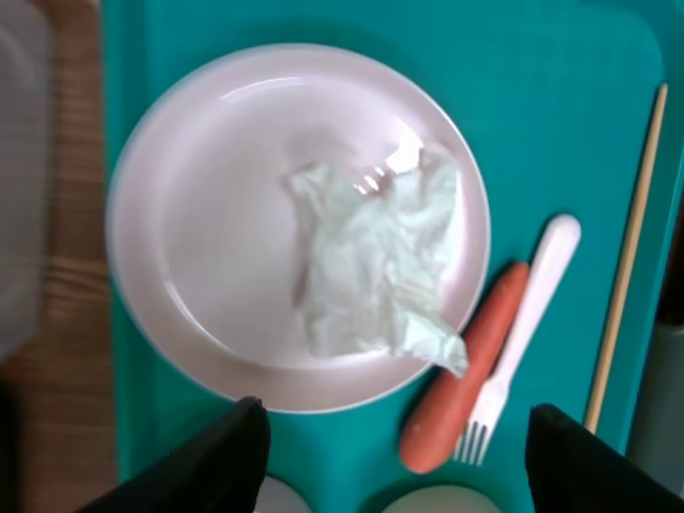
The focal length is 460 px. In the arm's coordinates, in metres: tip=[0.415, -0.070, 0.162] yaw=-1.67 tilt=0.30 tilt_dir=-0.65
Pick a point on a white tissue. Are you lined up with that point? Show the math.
White tissue: at (384, 234)
Where the gripper would land: (349, 263)
Offset right in the picture ≈ 0.019 m
Offset up in the picture ≈ 0.016 m
Picture right, in the arm's axes = (cos(yaw), sin(yaw)) = (cos(-1.67), sin(-1.67)) = (-0.099, -0.995)
Picture up, in the arm's axes = (-sin(yaw), cos(yaw)) = (0.995, -0.099)
Move = offset right × picture right + offset up × picture up = 0.019 × (-0.099, -0.995) + 0.016 × (0.995, -0.099) = (0.014, -0.020) m
Goal = tip + move = (0.415, -0.070) + (0.014, -0.020) = (0.429, -0.090) m
Length of the move = √(0.014² + (-0.020)²) = 0.024 m
Lined up (within 0.02 m)? 0.024 ≥ 0.02, so no
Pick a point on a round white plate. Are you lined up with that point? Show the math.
Round white plate: at (288, 106)
Where the gripper would land: (349, 263)
Offset right in the picture ≈ -0.029 m
Offset up in the picture ≈ 0.080 m
Picture right, in the arm's axes = (cos(yaw), sin(yaw)) = (cos(-1.67), sin(-1.67)) = (-0.099, -0.995)
Picture up, in the arm's axes = (-sin(yaw), cos(yaw)) = (0.995, -0.099)
Move = offset right × picture right + offset up × picture up = -0.029 × (-0.099, -0.995) + 0.080 × (0.995, -0.099) = (0.082, 0.021) m
Goal = tip + move = (0.415, -0.070) + (0.082, 0.021) = (0.497, -0.049) m
Length of the move = √(0.082² + 0.021²) = 0.085 m
Lined up (within 0.02 m)? 0.085 ≥ 0.02, so no
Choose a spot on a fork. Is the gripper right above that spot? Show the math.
Fork: at (560, 240)
Where the gripper would land: (349, 263)
Offset right in the picture ≈ 0.120 m
Offset up in the picture ≈ 0.011 m
Picture right, in the arm's axes = (cos(yaw), sin(yaw)) = (cos(-1.67), sin(-1.67)) = (-0.099, -0.995)
Picture up, in the arm's axes = (-sin(yaw), cos(yaw)) = (0.995, -0.099)
Move = offset right × picture right + offset up × picture up = 0.120 × (-0.099, -0.995) + 0.011 × (0.995, -0.099) = (-0.001, -0.120) m
Goal = tip + move = (0.415, -0.070) + (-0.001, -0.120) = (0.414, -0.190) m
Length of the move = √((-0.001)² + (-0.120)²) = 0.120 m
Lined up (within 0.02 m)? 0.120 ≥ 0.02, so no
